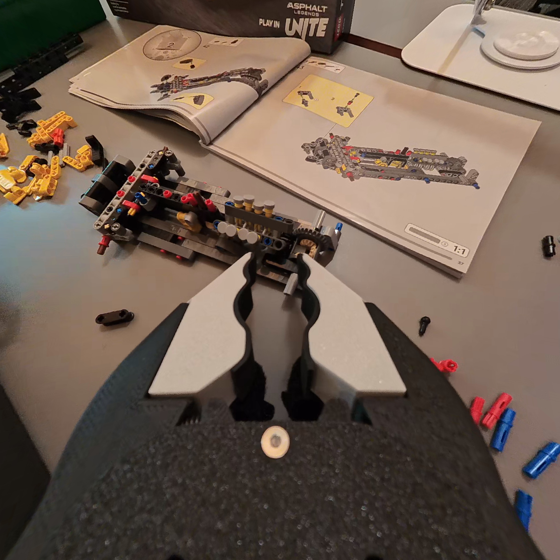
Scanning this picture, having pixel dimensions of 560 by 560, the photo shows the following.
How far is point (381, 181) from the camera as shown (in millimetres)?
211

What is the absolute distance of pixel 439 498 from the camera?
42 millimetres

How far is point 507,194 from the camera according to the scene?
0.649ft

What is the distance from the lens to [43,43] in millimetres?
356

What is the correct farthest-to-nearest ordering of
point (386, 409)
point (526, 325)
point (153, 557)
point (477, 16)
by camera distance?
point (477, 16)
point (526, 325)
point (386, 409)
point (153, 557)

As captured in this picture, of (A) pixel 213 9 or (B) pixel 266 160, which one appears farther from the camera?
(A) pixel 213 9

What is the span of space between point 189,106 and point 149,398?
0.875 feet

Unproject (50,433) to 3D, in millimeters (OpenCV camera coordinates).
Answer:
(-147, 99, 151)

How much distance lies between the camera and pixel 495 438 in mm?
131

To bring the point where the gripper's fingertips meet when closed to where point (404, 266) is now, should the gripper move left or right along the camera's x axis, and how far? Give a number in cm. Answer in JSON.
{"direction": "right", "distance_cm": 9.6}

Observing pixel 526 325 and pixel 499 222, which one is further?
pixel 499 222

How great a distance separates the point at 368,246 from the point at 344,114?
0.527 feet

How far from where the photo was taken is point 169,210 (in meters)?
0.207

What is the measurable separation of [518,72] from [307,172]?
0.265 meters

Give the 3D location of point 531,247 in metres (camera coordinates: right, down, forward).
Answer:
(0.190, -0.025, 0.178)

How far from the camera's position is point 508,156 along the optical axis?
0.211 metres

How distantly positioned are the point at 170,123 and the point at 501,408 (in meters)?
0.383

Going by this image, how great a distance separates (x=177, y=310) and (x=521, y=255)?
0.238 meters

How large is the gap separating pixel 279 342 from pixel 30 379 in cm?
17.8

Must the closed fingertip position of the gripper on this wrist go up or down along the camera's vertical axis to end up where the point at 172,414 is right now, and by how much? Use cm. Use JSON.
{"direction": "down", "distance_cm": 4.8}

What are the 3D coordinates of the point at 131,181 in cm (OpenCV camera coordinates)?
(-12.6, -8.3, 19.9)

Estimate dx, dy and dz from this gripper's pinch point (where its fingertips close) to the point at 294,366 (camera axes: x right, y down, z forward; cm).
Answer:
(1.1, 7.3, 0.5)

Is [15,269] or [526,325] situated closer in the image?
[526,325]

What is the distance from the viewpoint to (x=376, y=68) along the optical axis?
11.13 inches

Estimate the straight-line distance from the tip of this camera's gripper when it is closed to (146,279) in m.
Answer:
0.116

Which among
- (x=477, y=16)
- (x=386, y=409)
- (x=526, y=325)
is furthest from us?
(x=477, y=16)

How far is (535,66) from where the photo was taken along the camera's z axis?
0.815 feet
